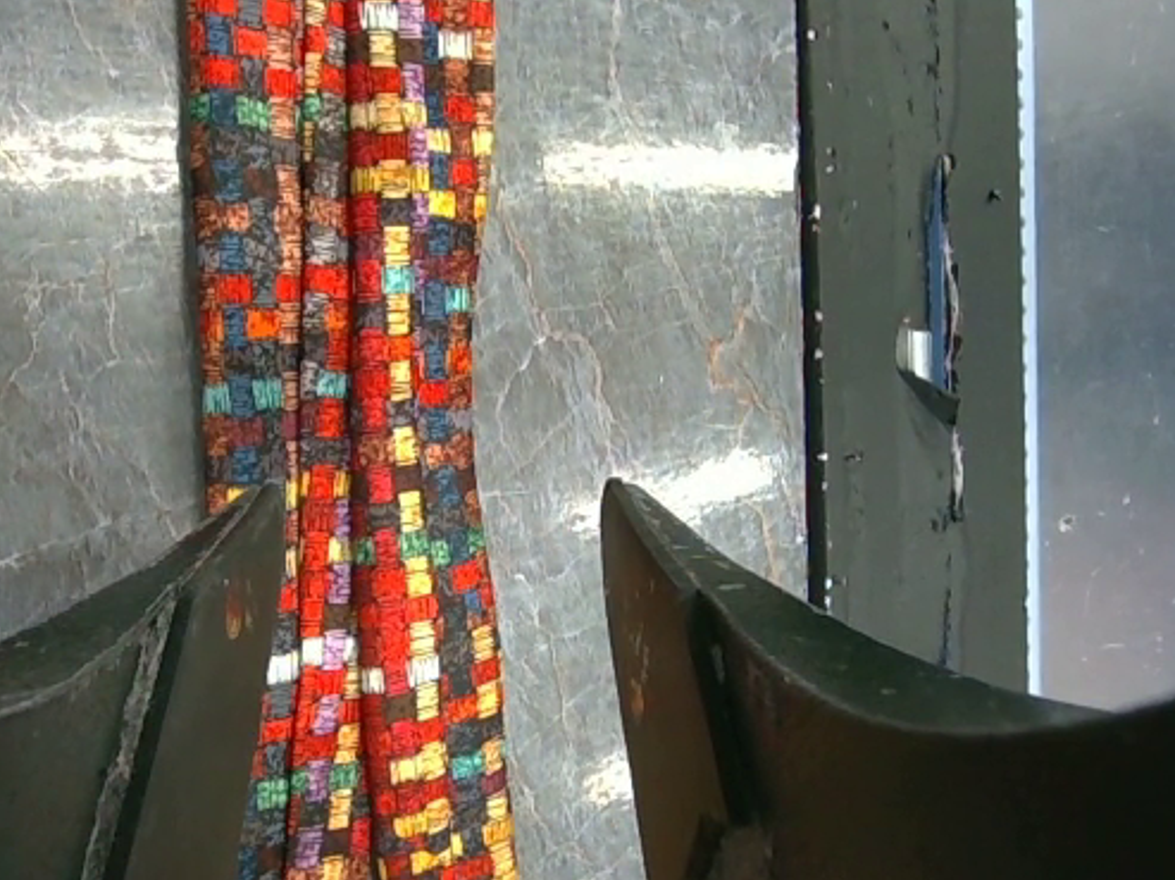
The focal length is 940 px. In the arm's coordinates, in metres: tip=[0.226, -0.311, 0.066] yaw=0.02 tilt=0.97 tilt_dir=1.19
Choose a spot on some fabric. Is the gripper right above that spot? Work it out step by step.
Fabric: pixel (339, 20)
Going straight down, the gripper lands at: (313, 476)
Gap right in the picture ~ 0.006 m
Gap up in the picture ~ 0.097 m
Picture right, in the arm's axes = (cos(yaw), sin(yaw)) = (cos(0.02), sin(0.02)) = (1.000, 0.020)
Picture up, in the arm's axes = (-sin(yaw), cos(yaw)) = (-0.020, 1.000)
Move = gap right * picture right + gap up * picture up = 0.006 * (1.000, 0.020) + 0.097 * (-0.020, 1.000) = (0.004, 0.097) m
New position = tip + move = (0.226, -0.311) + (0.004, 0.097) = (0.230, -0.214) m
Length of the move = sqrt(0.004**2 + 0.097**2) = 0.097 m
Lined up (within 0.02 m)? 0.097 >= 0.02, so no
